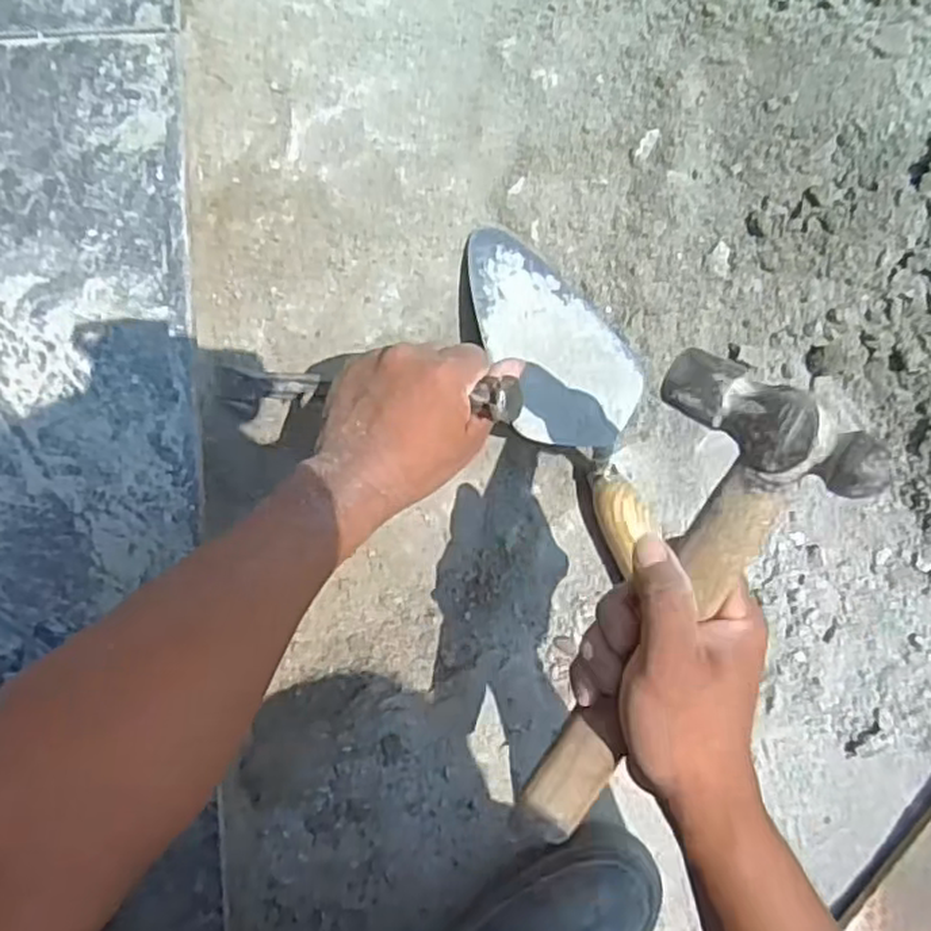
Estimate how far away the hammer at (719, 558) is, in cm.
36.3
